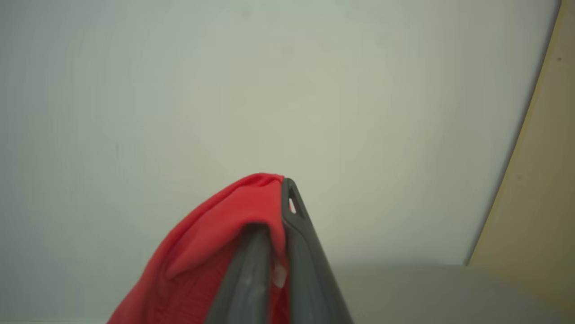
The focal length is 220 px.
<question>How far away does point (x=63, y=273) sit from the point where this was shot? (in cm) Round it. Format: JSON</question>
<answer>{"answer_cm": 53}</answer>
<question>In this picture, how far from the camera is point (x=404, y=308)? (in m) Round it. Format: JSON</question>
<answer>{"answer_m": 0.50}</answer>
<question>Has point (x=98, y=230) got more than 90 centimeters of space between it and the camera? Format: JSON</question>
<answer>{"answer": false}</answer>
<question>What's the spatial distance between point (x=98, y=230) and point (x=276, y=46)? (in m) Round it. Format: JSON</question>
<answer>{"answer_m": 0.63}</answer>
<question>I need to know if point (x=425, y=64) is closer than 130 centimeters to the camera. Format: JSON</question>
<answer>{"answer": true}</answer>
